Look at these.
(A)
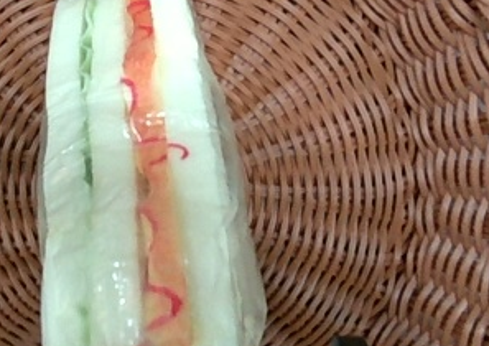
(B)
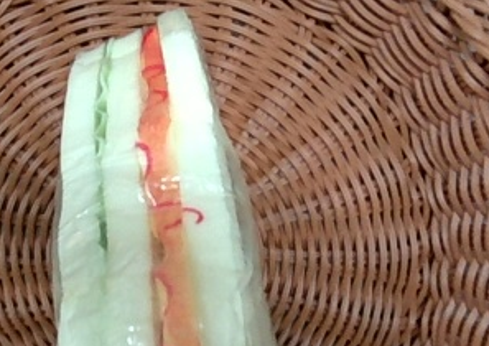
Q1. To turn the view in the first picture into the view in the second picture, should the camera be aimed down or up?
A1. Up.

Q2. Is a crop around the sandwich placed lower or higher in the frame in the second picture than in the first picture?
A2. Lower.

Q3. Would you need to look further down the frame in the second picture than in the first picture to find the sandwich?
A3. Yes.

